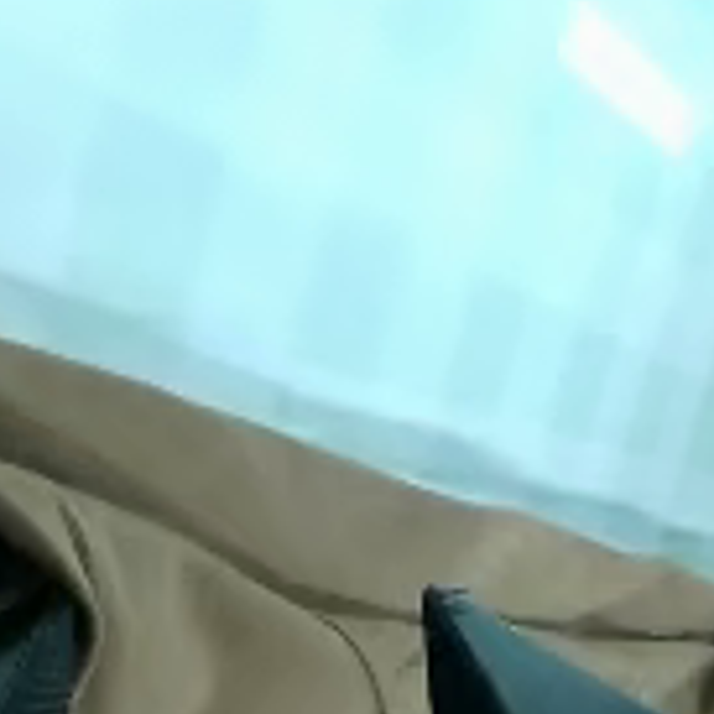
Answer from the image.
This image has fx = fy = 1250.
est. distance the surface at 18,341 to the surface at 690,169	319 mm.
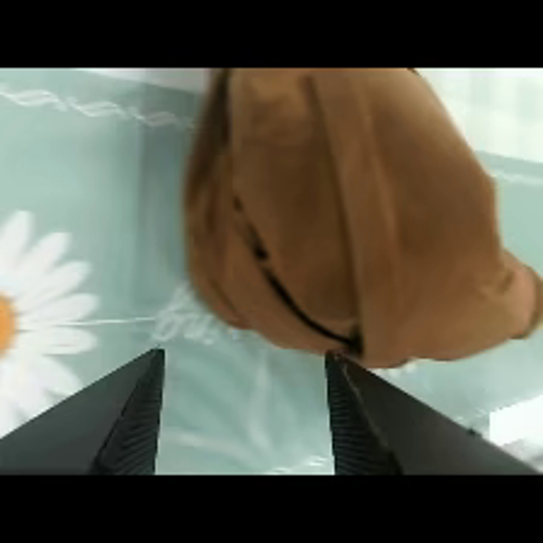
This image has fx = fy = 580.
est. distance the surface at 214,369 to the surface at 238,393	25 mm.
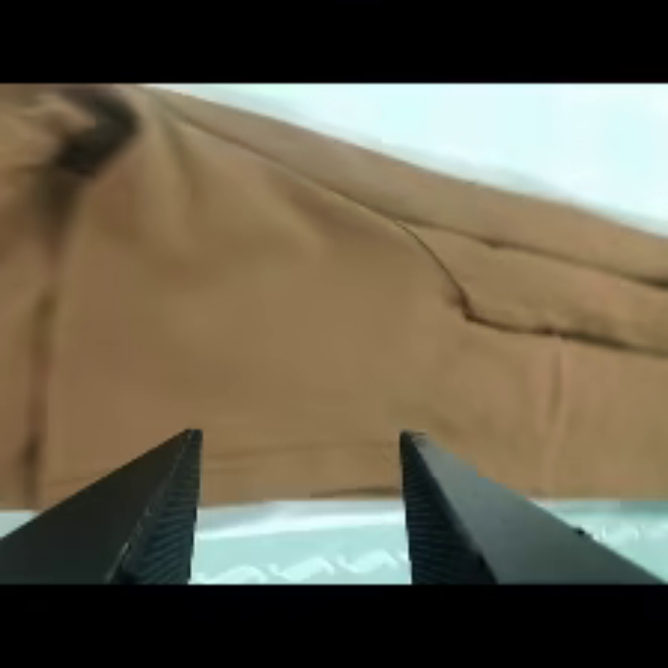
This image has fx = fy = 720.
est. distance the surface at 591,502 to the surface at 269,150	271 mm.
